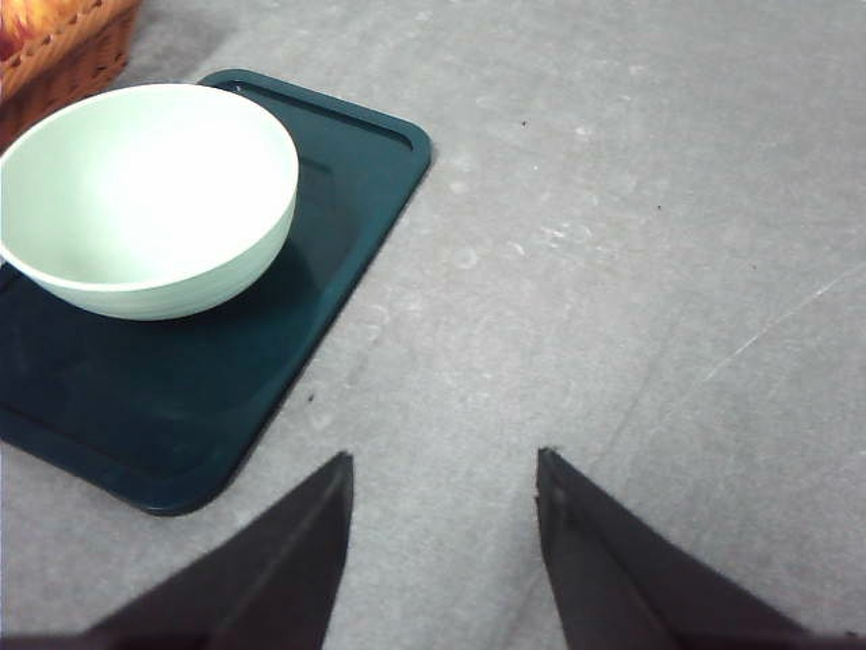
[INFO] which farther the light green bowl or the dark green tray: light green bowl
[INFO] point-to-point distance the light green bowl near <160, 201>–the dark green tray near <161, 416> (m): 0.124
